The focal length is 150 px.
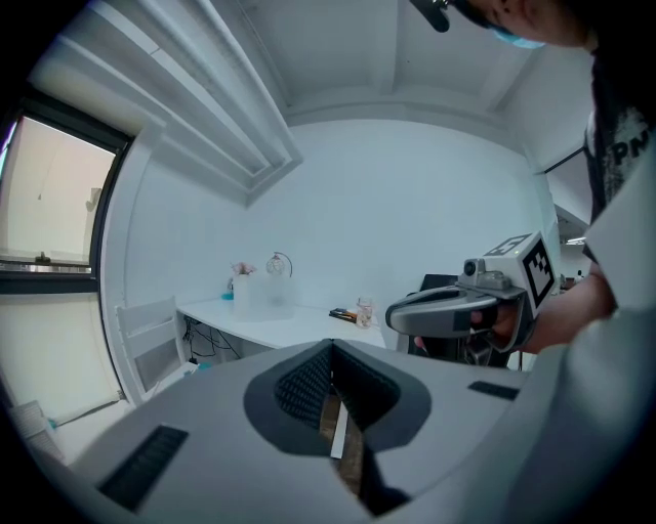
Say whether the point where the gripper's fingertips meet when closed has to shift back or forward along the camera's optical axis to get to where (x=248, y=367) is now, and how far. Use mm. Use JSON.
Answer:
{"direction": "back", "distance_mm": 45}

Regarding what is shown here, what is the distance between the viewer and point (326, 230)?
1161 millimetres

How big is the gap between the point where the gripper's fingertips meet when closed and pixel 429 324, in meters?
0.087

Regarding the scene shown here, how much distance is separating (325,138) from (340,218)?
83.0 cm

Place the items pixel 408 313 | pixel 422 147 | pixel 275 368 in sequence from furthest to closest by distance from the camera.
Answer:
pixel 422 147 → pixel 408 313 → pixel 275 368

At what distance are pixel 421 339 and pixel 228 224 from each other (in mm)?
1439

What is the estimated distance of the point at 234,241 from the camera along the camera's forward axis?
1233mm

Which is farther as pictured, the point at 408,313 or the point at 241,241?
the point at 241,241

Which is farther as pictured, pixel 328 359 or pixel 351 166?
pixel 351 166

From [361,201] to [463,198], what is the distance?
2.783ft

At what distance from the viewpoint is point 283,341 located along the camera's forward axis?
23.41 inches

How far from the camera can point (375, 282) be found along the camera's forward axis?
42.29 inches

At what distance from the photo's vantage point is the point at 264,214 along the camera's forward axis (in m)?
1.284

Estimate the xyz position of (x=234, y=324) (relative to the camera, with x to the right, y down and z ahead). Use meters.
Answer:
(-0.474, 0.311, 0.673)

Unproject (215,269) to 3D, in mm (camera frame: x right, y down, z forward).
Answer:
(-891, 53, 1059)

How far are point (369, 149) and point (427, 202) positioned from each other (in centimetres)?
65.3

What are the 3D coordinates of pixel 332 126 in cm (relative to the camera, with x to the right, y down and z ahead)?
(3.3, -131.7, 120.1)

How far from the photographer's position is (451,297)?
6.31 inches

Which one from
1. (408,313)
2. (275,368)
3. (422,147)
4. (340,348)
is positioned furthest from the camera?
(422,147)

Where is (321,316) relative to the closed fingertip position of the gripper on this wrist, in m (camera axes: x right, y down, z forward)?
(-0.059, 0.301, 0.871)

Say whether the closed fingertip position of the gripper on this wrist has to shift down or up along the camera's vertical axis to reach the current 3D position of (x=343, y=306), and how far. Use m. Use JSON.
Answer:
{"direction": "down", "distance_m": 0.269}

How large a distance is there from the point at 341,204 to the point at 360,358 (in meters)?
1.185

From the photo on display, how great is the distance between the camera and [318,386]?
85 mm

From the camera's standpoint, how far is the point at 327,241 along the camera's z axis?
3.791 ft

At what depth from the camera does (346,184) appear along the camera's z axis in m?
1.146

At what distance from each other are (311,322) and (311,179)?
1113 mm
